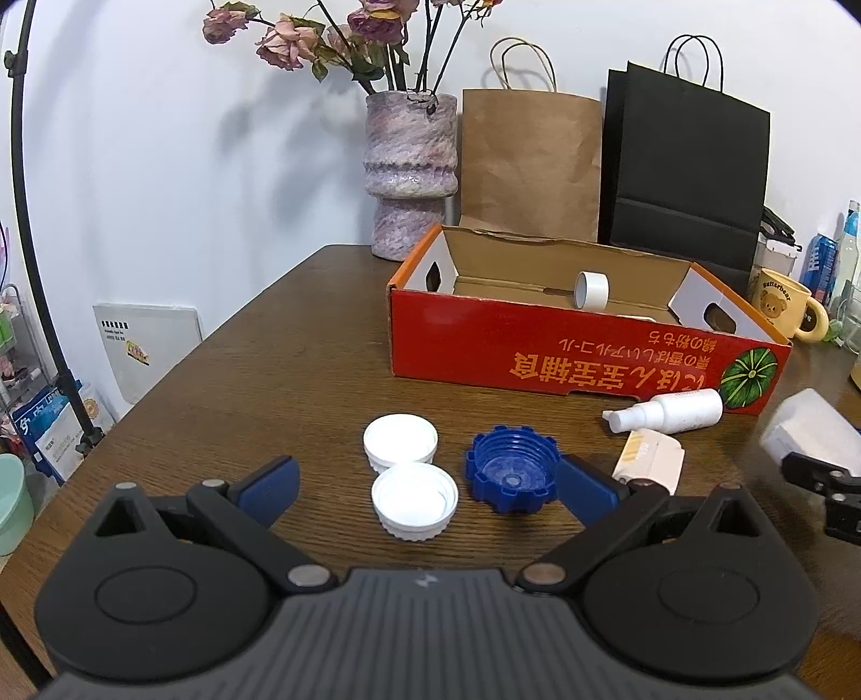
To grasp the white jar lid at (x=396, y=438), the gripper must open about 4.1 cm.
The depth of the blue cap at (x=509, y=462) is 20.9 cm.
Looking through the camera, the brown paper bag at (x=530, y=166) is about 51.0 cm away.
